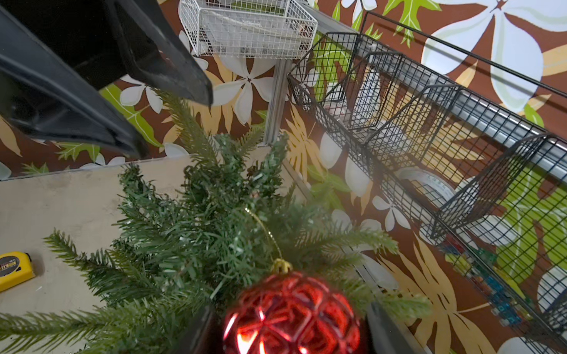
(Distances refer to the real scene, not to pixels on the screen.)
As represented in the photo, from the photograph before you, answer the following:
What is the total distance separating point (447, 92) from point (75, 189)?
29.77 inches

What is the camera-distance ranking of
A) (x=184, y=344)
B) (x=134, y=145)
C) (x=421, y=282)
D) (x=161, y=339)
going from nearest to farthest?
(x=184, y=344) → (x=134, y=145) → (x=161, y=339) → (x=421, y=282)

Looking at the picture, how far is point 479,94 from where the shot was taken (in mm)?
324

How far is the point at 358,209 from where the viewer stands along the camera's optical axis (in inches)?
23.94

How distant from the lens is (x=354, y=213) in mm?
624

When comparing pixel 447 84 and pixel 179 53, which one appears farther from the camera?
pixel 447 84

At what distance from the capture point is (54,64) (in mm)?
98

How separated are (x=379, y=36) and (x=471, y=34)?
0.539ft

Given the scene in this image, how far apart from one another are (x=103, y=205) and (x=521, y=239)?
2.484ft

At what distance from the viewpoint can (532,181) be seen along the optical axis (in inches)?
12.47

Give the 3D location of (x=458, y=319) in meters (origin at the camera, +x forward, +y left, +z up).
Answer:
(0.437, -0.297, -0.226)

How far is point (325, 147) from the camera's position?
68.5 cm

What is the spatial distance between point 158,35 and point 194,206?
95 millimetres

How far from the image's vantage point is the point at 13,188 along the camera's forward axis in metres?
0.567

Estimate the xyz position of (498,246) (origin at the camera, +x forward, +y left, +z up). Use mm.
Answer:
(366, -309, -93)

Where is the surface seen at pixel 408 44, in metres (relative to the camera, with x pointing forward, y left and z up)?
(0.431, -0.211, 0.210)

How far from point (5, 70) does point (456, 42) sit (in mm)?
469

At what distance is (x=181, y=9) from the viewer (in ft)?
1.875

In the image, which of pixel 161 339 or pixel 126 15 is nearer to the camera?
pixel 126 15

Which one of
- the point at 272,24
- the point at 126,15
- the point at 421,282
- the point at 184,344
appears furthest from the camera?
the point at 272,24

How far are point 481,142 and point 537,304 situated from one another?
21.2 centimetres

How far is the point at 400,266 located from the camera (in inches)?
20.83

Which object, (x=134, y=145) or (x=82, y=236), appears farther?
(x=82, y=236)
